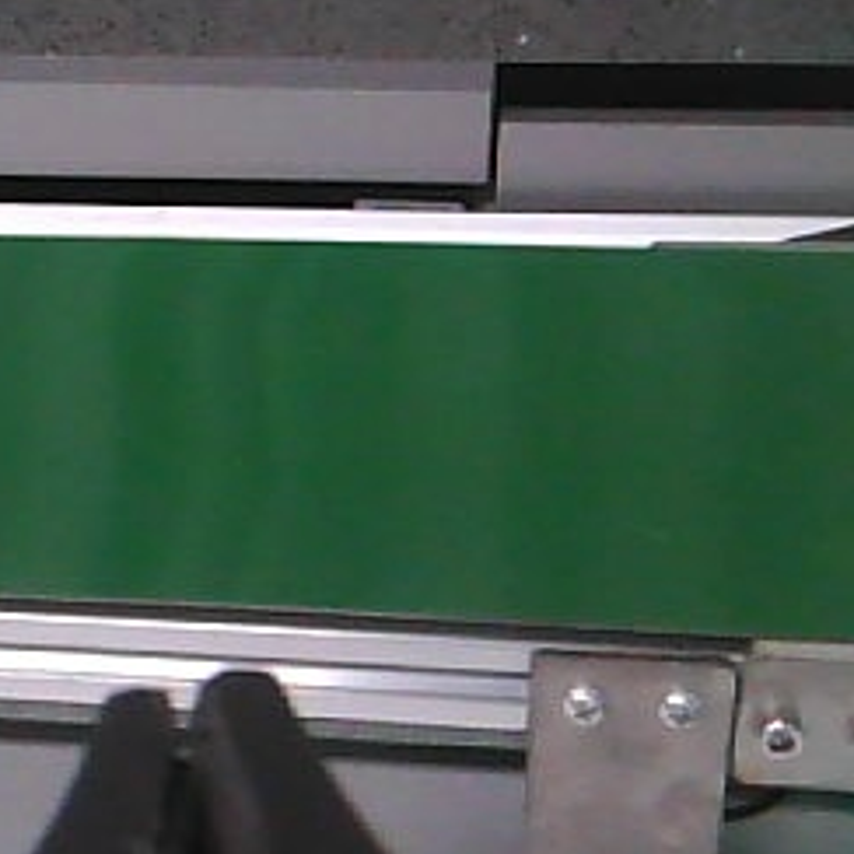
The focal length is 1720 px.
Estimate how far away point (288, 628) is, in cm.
30.3
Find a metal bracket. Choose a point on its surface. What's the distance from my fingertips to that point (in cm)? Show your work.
Where the fingertips would meet: at (219, 813), depth: about 11.7 cm
Metal bracket: at (624, 729), depth: about 29.8 cm
Ahead = object depth - fingertip depth = 29.8 - 11.7 = 18.1 cm
Right of the fingertips: about 7.5 cm
Down from the fingertips: about 3.5 cm
Total distance = sqrt(ahead^2 + right^2 + down^2) = sqrt(18.1^2 + 7.5^2 + 3.5^2) = 19.9 cm
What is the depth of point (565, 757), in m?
0.303
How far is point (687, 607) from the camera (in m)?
0.299
